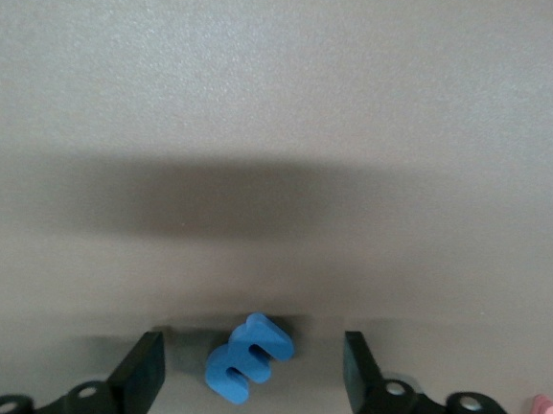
i need the depth for the pink scrap at 542,413
Reply in plain English.

18.8 cm, roughly.

how much to nudge the hand left or right for the pink scrap at 542,413
Reply in plain English.

My estimate is 14.6 cm right.

gripper cam: up or down to line up with the pink scrap at 542,413? Reply in plain English.

It has to go down to point at the pink scrap at 542,413.

